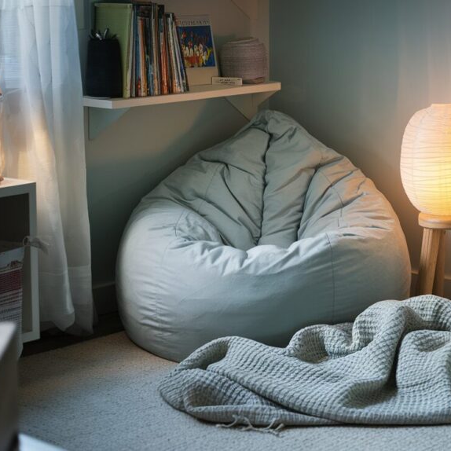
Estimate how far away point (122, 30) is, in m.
2.762
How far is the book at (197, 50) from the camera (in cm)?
323.4
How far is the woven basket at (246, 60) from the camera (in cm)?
329.1
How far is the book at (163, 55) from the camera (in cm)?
291.0
